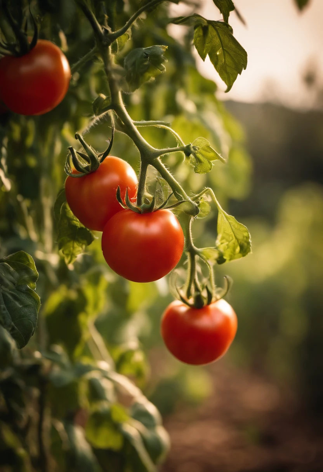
**Question:** Quick question, how long is the small green leaflet near [70, 231] (inches)? Round it.
**Answer:** About 2 inches

**Question:** would the ripe tomato near [142, 244] be more than 4.2 inches across
Reply YES or NO.
**Answer:** NO

**Question:** In the real world, how long is the tomato calyx near [150, 200] (inches)? Round it.
**Answer:** About 2 inches

**Question:** Tell me the actual length of the tomato cluster near [148, 257]. Use inches. Round it.
**Answer:** About 7 inches

**Question:** Which of the small green leaflet near [70, 231] and the ripe tomato near [142, 244] is the camera farther from?
**Answer:** The small green leaflet

**Question:** Width of the small green leaflet near [70, 231] greater than 0.5 inches? Reply YES or NO.
**Answer:** YES

**Question:** What distance is there between the tomato calyx near [150, 200] and the small green leaflet near [70, 231] (inches)? Round it.
**Answer:** About 3 inches

